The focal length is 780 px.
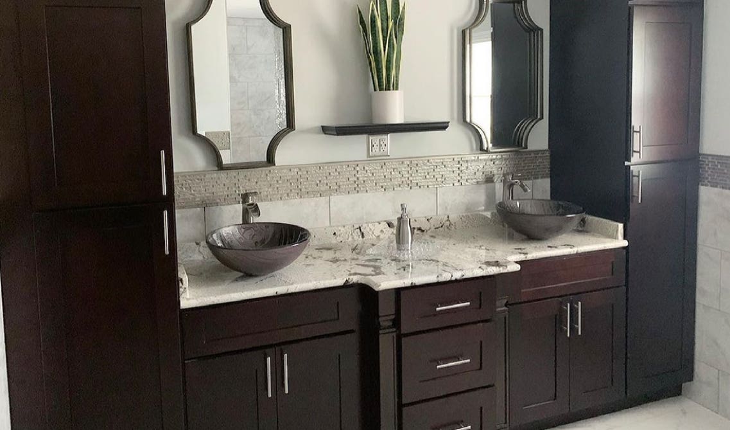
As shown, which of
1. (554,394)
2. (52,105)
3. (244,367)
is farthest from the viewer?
(554,394)

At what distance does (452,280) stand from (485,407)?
21.1 inches

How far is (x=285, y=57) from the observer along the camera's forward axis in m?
3.14

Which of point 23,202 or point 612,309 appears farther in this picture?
point 612,309

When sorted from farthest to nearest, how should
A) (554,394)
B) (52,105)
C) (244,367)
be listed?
1. (554,394)
2. (244,367)
3. (52,105)

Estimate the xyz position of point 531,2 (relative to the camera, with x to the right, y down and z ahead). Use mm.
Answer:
(771, -982, 3582)

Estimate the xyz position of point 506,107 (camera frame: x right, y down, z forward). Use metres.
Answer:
(0.66, -0.50, 3.61)

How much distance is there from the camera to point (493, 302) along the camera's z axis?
294 centimetres

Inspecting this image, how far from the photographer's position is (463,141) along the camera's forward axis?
3.57 m

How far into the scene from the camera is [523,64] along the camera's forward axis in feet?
11.9

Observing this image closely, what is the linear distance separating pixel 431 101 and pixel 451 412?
1367 mm

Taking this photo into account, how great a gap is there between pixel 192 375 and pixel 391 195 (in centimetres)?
126

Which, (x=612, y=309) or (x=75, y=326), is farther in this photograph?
(x=612, y=309)

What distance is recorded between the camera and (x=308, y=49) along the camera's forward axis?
10.5 feet

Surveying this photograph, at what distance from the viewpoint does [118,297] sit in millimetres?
2408

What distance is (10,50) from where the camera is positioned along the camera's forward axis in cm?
220

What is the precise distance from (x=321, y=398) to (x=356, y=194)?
945mm

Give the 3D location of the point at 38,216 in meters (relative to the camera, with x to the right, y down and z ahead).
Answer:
(-0.96, 0.00, 2.28)

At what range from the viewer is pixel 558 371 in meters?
3.23

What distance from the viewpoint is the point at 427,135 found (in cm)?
349

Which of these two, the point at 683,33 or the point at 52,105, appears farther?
the point at 683,33

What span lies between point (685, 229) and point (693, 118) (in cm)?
49

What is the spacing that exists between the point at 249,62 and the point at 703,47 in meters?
1.97
